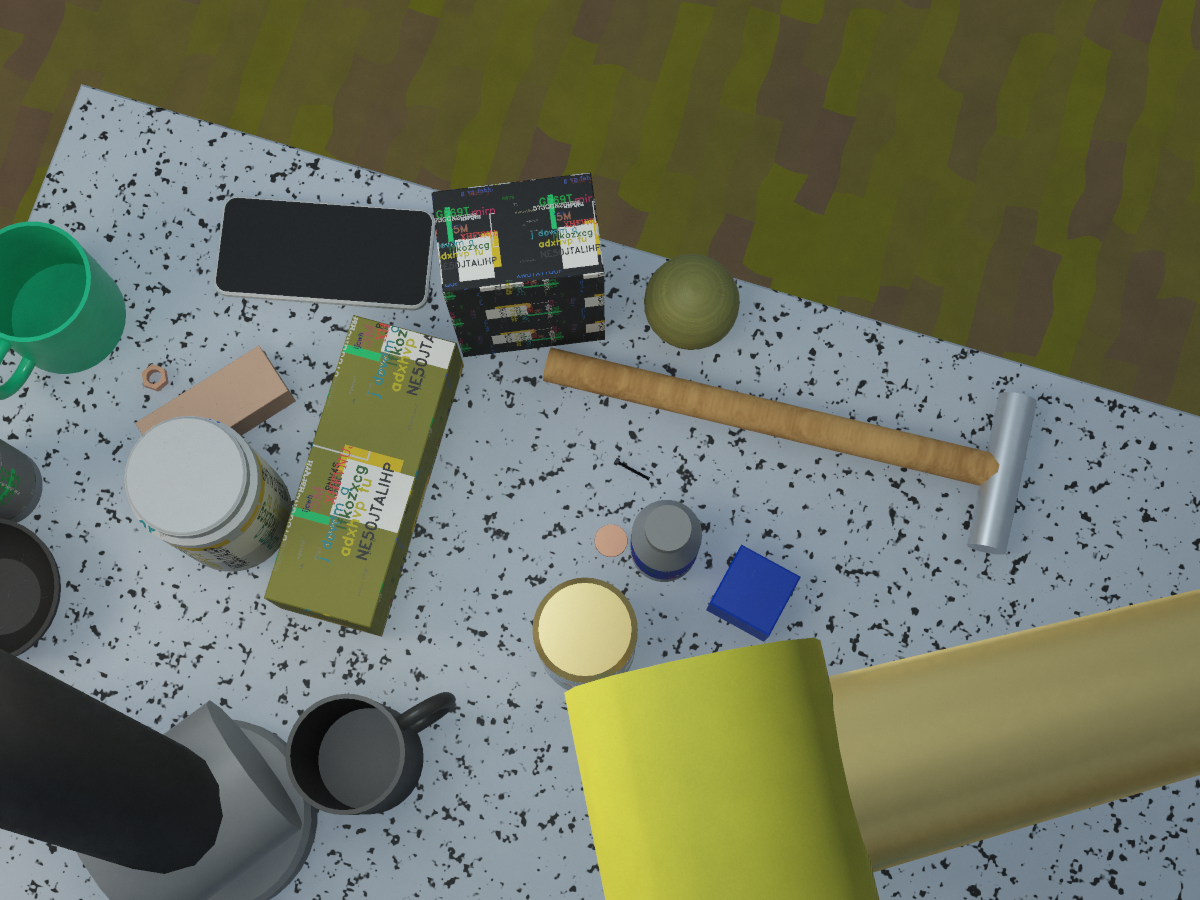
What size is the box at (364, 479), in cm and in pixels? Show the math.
True size: about 20.3 cm
Opposite edges: (322, 619), (409, 330)
Apparent size = sqrt((409 - 322)^2 + (619 - 330)^2) = 302 px
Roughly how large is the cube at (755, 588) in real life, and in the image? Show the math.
True size: about 4.9 cm
Opposite edges: (736, 625), (770, 561)
Apparent size = sqrt((770 - 736)^2 + (625 - 561)^2) = 72 px
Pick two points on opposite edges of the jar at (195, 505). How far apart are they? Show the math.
True size: about 7.9 cm
Opposite edges: (163, 539), (252, 449)
Apparent size = sqrt((252 - 163)^2 + (539 - 449)^2) = 127 px
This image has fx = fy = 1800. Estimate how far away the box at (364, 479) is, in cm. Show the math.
Distance = focal length * true size / apparent size = 1800 * 20.3 / 302 = 121.0 cm
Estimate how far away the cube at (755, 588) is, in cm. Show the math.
Distance = focal length * true size / apparent size = 1800 * 4.9 / 72 = 122.5 cm
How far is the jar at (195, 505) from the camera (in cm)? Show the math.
Distance = focal length * true size / apparent size = 1800 * 7.9 / 127 = 112.0 cm
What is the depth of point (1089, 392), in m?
1.27
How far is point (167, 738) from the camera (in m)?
1.02
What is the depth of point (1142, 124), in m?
2.08
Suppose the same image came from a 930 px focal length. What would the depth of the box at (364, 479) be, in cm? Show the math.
Distance = focal length * true size / apparent size = 930 * 20.3 / 302 = 62.5 cm
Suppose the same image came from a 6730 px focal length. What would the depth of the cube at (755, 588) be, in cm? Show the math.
Distance = focal length * true size / apparent size = 6730 * 4.9 / 72 = 458.0 cm
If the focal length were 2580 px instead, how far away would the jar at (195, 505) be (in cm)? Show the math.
Distance = focal length * true size / apparent size = 2580 * 7.9 / 127 = 160.5 cm
